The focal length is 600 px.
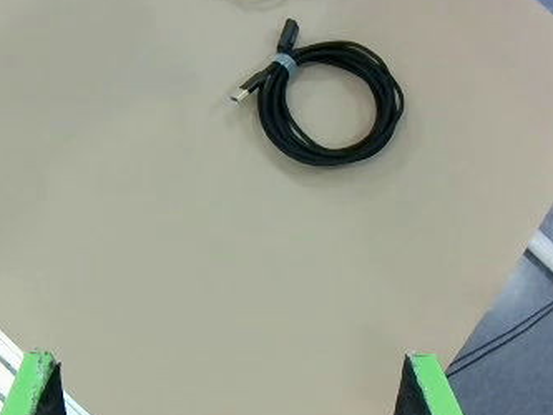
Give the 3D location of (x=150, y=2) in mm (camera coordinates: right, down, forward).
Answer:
(-115, -192, 531)

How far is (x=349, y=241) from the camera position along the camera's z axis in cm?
50.1

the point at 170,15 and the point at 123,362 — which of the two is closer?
the point at 123,362

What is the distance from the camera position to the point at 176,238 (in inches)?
18.93

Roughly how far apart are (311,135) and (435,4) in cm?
20.4

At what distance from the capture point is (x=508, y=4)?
23.30 inches

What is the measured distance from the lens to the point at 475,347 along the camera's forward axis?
145.6 centimetres

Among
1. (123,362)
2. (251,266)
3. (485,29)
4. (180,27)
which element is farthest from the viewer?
(485,29)

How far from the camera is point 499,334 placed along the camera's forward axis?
1.47m

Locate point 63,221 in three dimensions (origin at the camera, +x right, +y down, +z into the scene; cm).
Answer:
(-17.3, 1.1, 47.0)

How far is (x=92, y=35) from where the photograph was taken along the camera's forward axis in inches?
20.26

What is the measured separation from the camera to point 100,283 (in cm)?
46.3

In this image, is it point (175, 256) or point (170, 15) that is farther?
point (170, 15)

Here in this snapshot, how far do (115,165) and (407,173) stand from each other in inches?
9.95

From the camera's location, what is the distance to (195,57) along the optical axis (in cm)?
52.3

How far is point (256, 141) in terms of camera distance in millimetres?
510

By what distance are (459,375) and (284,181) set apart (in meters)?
1.13

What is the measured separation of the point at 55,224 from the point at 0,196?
5.5 centimetres

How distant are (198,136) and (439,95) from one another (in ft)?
0.75

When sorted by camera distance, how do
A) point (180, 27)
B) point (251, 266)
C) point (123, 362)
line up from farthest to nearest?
point (180, 27)
point (251, 266)
point (123, 362)

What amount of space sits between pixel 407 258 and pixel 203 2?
29.6 cm

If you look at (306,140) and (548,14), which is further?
(548,14)

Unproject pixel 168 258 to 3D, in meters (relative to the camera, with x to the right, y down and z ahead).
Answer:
(-0.086, 0.041, 0.476)
